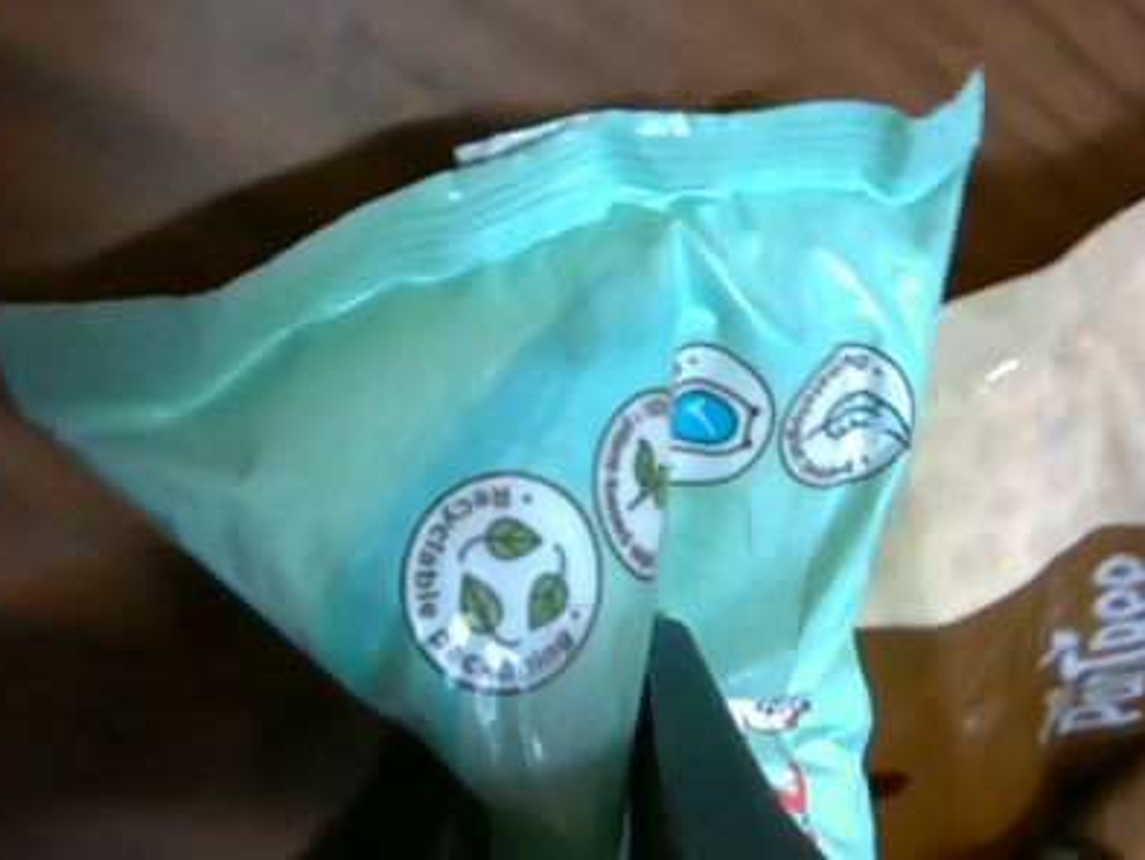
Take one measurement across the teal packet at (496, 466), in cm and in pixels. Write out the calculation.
Physical span ≈ 8.4 cm
Opposite edges: (91, 466), (910, 466)
Apparent span = 910 − 91 = 819 px
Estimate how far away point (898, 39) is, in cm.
12.0
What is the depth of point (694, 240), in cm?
9.7
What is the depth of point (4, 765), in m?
0.084
